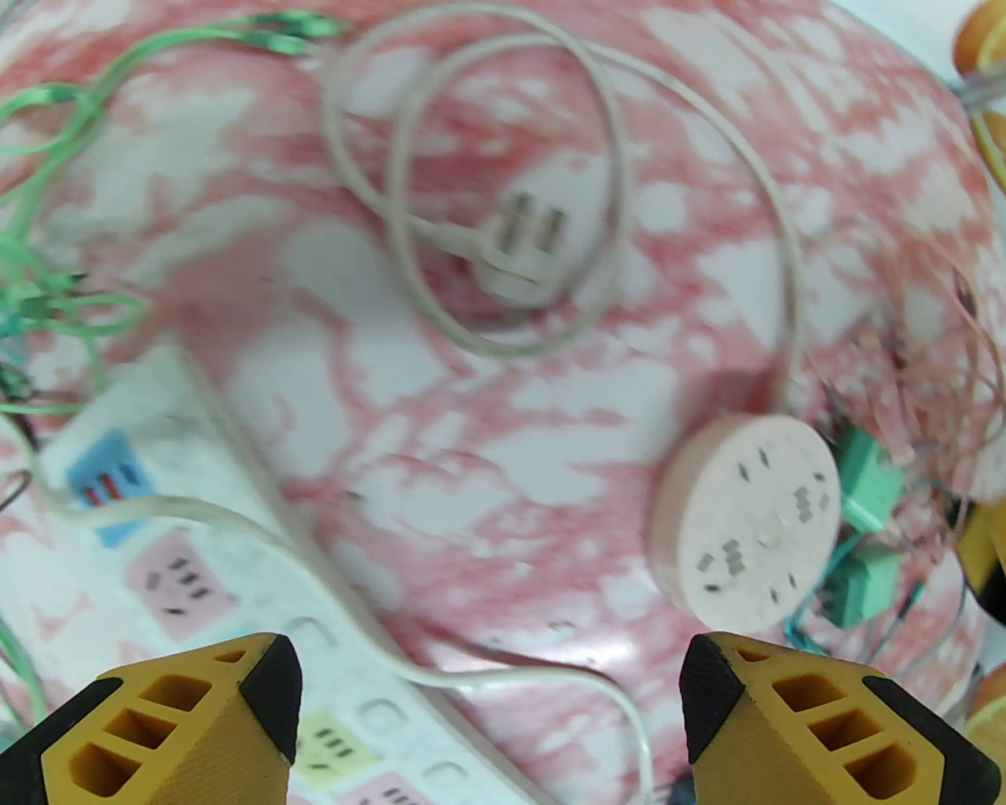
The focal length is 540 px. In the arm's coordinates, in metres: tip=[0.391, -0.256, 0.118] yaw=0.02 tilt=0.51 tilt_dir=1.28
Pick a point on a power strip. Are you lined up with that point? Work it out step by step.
Power strip: at (379, 739)
Spot straight below the gripper: (411, 525)
Gap right in the image ≈ -0.019 m
Gap up in the image ≈ -0.081 m
Image right, in the arm's axes = (cos(yaw), sin(yaw)) = (cos(0.02), sin(0.02)) = (1.000, 0.020)
Image up, in the arm's axes = (-sin(yaw), cos(yaw)) = (-0.020, 1.000)
Move = gap right · image right + gap up · image up = -0.019 · (1.000, 0.020) + (-0.081) · (-0.020, 1.000) = (-0.017, -0.081) m
Goal = tip + move = (0.391, -0.256) + (-0.017, -0.081) = (0.374, -0.337) m
Length of the move = √((-0.017)² + (-0.081)²) = 0.083 m
Lined up (within 0.02 m)? 0.083 ≥ 0.02, so no
